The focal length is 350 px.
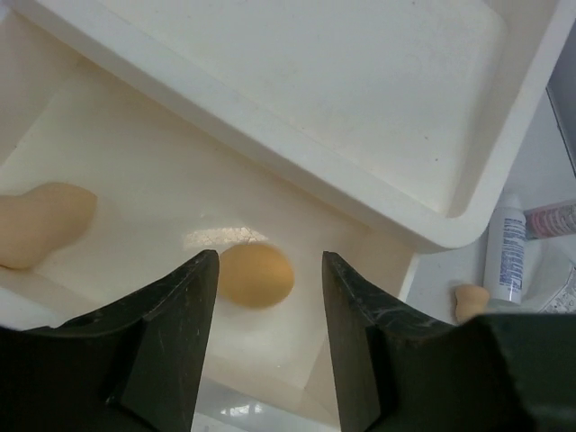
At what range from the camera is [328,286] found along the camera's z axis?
123 mm

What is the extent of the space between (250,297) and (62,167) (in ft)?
0.455

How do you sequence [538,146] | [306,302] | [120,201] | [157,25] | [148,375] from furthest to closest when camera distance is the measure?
[538,146] > [306,302] > [120,201] > [157,25] > [148,375]

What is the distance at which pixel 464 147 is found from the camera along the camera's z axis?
202mm

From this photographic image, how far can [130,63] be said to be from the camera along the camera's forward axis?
0.149 meters

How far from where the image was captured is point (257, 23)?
0.589 feet

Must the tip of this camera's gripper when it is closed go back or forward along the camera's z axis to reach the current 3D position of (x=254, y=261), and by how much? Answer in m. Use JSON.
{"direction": "forward", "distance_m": 0.068}

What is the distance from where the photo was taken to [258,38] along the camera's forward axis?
0.178 meters

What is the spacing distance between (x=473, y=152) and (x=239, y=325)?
17.3 centimetres

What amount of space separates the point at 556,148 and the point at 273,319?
61.8cm

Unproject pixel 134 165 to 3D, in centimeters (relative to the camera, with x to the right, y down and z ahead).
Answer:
(-9.3, -3.4, 22.2)

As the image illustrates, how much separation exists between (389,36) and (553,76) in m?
0.659

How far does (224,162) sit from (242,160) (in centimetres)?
1.2

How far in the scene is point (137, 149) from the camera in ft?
0.735

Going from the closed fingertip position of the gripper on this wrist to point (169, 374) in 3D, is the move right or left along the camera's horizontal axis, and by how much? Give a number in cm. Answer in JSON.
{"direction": "left", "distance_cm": 2.2}

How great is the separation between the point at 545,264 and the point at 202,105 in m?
0.566

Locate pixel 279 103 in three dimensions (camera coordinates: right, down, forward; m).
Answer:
(-0.001, -0.057, 0.174)

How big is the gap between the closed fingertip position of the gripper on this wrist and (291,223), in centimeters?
9.6

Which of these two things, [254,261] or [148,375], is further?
[254,261]

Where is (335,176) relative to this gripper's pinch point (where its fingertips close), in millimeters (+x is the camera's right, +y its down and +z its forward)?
(31, -37, 16)

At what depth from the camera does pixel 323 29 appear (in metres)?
0.191

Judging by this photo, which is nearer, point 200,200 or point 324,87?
point 324,87

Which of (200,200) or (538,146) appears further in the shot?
(538,146)

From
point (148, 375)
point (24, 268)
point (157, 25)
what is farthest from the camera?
point (24, 268)

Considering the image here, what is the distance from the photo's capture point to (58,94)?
218 mm

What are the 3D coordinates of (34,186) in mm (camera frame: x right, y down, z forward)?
(-145, -19, 206)

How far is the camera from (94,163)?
217 mm
